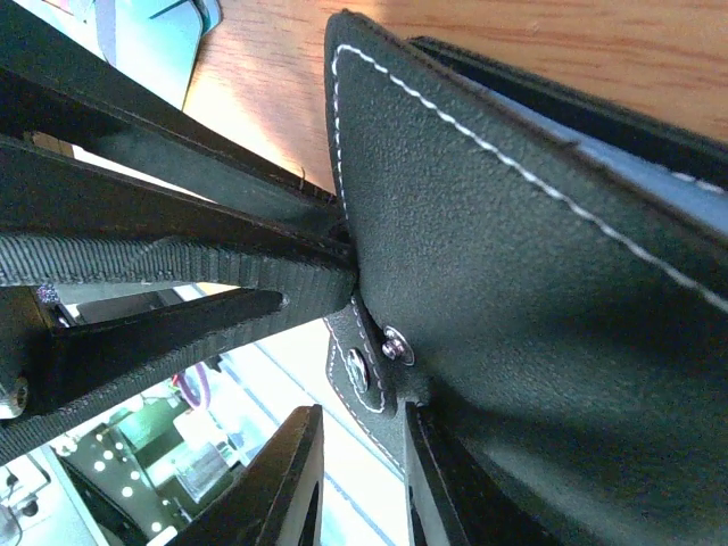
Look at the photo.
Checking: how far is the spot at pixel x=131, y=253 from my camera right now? The spot at pixel x=131, y=253 sits about 6.1cm away.
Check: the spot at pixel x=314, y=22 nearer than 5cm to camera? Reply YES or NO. NO
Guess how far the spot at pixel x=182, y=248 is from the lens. The camera is 6.5cm from the spot at pixel x=182, y=248.
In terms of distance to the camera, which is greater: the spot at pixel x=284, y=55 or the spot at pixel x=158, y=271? The spot at pixel x=284, y=55.
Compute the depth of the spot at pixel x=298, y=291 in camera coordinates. Around 8.4cm.
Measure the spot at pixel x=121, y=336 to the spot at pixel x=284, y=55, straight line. It comes to 6.6cm.
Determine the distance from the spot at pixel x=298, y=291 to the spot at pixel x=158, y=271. Just about 2.6cm.
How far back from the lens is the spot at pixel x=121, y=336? Depth: 8.8cm.
